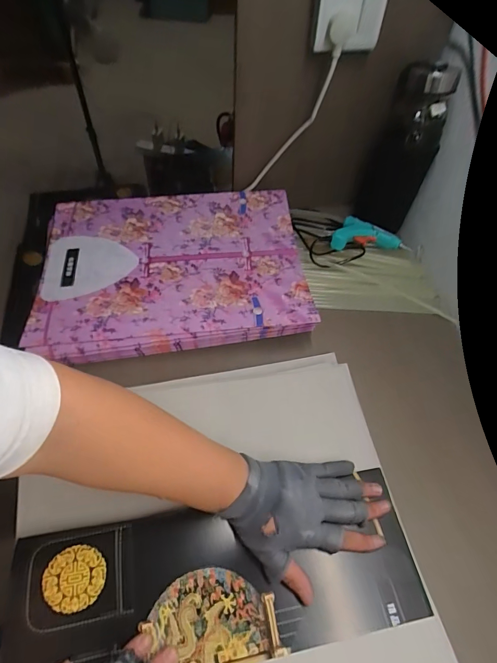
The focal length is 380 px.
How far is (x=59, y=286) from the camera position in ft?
1.83

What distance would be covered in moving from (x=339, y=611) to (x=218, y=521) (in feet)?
0.47

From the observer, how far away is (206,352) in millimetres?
534

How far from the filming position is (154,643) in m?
0.34

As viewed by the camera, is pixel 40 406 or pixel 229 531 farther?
pixel 229 531

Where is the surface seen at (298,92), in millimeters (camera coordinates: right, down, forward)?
(76, -365, 576)

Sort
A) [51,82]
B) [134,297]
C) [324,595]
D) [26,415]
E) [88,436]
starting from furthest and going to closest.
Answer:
[51,82], [134,297], [324,595], [88,436], [26,415]

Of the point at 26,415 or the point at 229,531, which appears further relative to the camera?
the point at 229,531

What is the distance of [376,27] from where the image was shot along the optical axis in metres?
0.48

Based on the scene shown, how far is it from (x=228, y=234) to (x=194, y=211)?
0.08 metres

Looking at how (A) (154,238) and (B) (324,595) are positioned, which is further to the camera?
(A) (154,238)

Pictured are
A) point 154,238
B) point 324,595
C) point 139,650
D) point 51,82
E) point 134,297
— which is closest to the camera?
point 139,650

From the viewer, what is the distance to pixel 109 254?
588mm

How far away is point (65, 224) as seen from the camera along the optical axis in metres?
0.62

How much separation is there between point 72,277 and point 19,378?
36.4cm

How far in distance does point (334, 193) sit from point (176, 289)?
352 millimetres

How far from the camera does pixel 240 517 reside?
36.5 cm

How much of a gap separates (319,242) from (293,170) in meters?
0.14

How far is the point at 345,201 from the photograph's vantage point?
27.00 inches

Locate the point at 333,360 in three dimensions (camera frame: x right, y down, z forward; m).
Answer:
(0.117, 0.040, 0.516)

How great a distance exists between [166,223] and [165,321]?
199mm

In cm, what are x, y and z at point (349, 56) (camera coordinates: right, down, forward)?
(13.3, -36.4, 49.9)

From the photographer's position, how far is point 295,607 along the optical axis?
366mm
